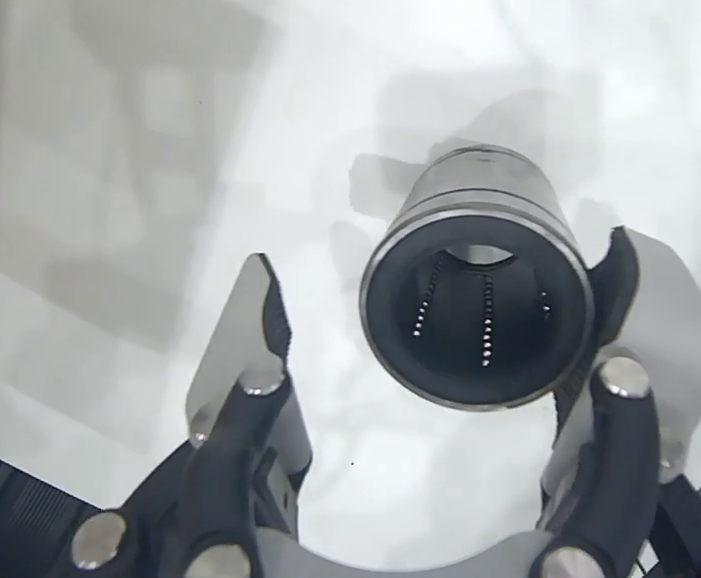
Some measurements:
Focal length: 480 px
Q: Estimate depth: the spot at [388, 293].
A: 9.9 cm.
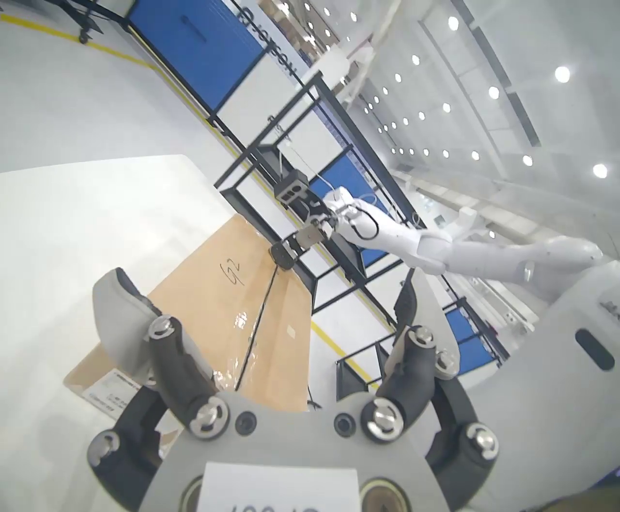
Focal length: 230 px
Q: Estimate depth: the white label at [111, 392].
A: 23.0 cm.
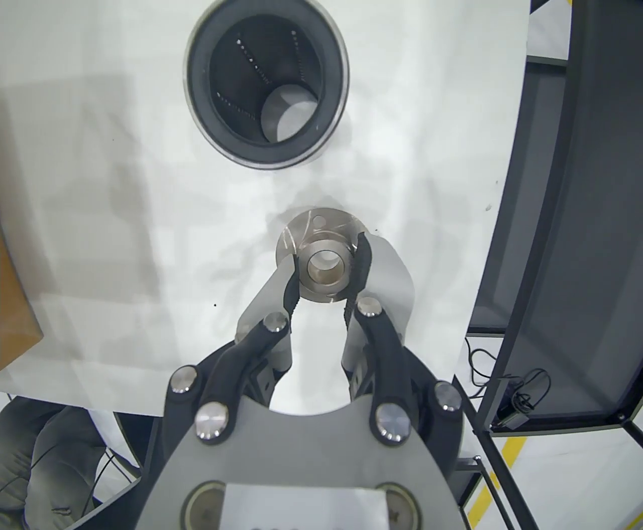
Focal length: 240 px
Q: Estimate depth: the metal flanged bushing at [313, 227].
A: 12.1 cm.
